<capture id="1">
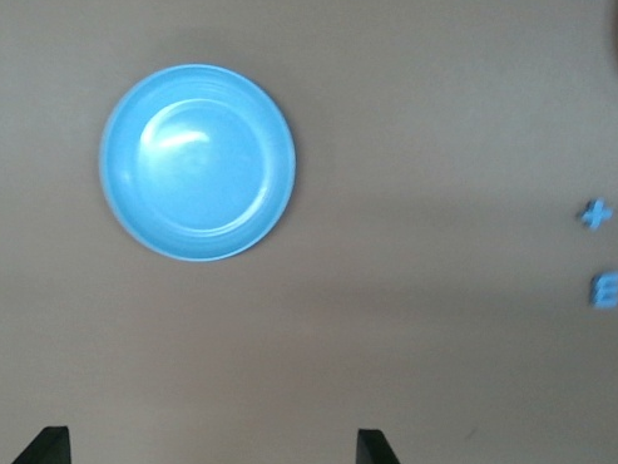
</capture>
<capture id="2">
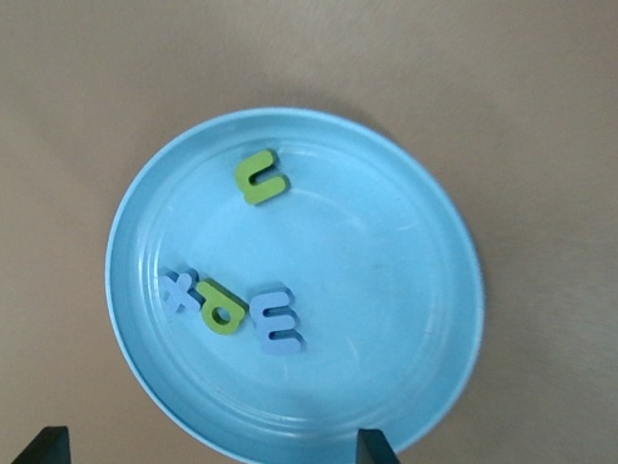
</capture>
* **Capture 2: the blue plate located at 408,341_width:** 20 centimetres
